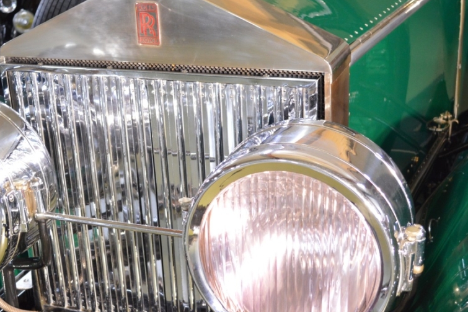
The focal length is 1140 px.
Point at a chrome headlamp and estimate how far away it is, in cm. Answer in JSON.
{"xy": [303, 237], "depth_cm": 147.4}
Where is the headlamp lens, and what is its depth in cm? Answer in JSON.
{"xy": [289, 257], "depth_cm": 148.5}
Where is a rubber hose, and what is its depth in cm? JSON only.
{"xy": [7, 306], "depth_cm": 175.5}
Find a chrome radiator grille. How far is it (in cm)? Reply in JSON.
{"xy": [141, 180], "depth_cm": 173.1}
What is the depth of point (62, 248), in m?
1.850
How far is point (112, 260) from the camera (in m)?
1.813
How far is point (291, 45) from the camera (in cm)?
156.1
